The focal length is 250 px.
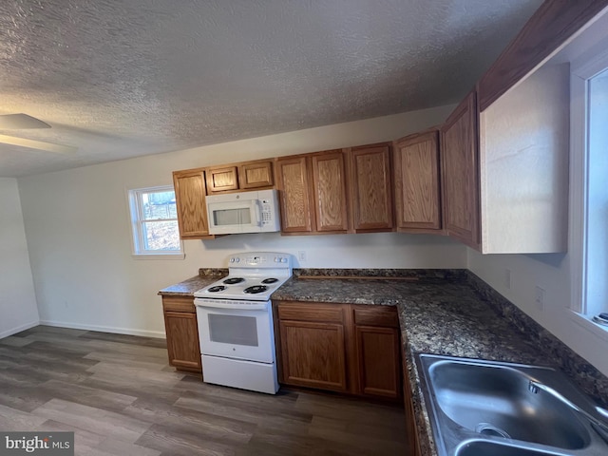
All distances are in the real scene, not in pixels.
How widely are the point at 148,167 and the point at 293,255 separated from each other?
226 cm

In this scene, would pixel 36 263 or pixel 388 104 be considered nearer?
pixel 388 104

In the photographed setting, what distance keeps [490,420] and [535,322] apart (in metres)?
0.55

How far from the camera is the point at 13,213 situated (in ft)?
13.1

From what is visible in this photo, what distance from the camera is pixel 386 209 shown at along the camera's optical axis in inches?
85.3

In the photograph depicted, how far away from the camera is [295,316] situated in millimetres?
2184

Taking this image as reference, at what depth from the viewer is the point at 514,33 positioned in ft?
4.04

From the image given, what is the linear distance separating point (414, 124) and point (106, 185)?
3975 millimetres

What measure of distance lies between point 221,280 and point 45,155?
8.04ft

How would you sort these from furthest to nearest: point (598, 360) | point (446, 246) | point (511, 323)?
point (446, 246), point (511, 323), point (598, 360)

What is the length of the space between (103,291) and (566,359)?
16.1 feet

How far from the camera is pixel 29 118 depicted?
146 cm

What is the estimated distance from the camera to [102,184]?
3514 millimetres

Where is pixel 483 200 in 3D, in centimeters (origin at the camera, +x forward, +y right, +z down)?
(110, 79, -12)

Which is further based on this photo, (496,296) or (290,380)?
(290,380)

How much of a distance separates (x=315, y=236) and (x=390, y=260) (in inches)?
31.5

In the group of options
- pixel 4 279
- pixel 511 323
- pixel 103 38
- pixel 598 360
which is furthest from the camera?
pixel 4 279

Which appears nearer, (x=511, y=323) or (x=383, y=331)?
(x=511, y=323)

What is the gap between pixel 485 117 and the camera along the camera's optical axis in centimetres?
108

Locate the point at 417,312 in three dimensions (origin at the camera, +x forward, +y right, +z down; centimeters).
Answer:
(169, 77, 57)

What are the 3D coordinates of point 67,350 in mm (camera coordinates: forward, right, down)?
(3324, -3139, 1623)

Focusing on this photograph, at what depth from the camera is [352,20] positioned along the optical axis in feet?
3.57

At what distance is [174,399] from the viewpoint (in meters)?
2.30
